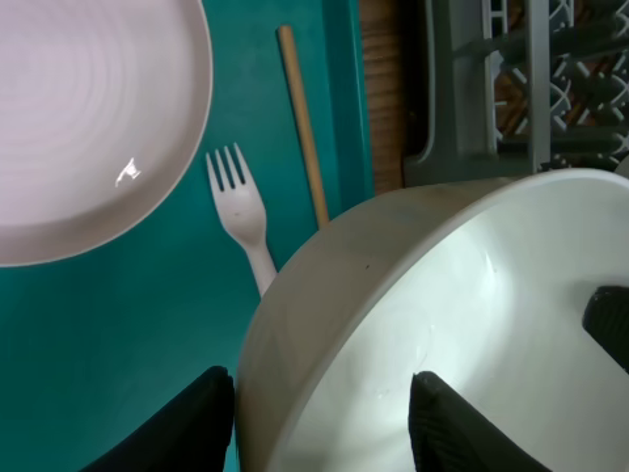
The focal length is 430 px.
front-most of pixel 115,302, pixel 337,272: pixel 337,272
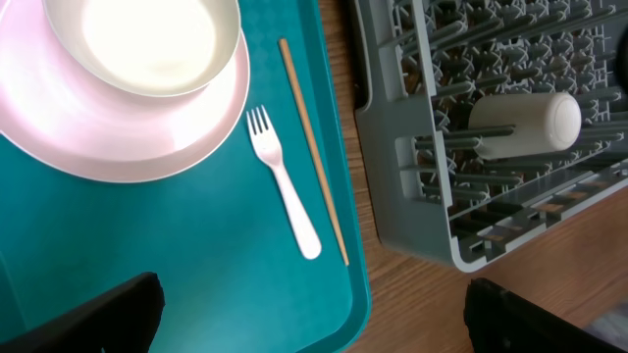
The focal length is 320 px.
front-most of pixel 420,225, pixel 129,94: pixel 129,94
